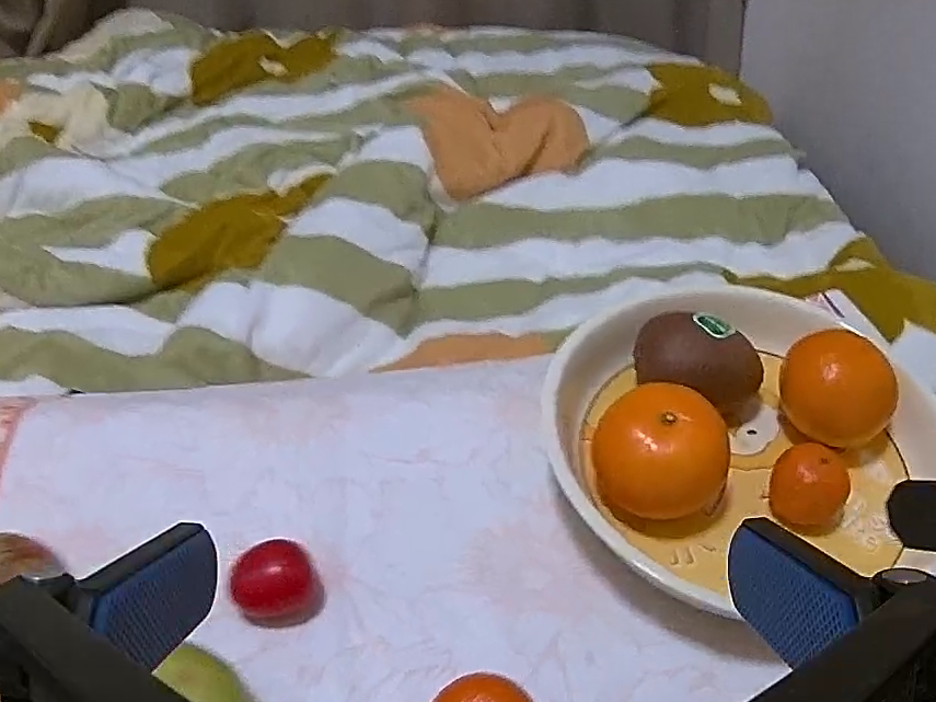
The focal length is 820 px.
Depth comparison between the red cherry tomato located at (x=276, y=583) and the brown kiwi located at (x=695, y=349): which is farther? the brown kiwi
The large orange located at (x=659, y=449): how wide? 5.7 centimeters
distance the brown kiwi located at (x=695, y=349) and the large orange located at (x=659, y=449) 6.9 centimeters
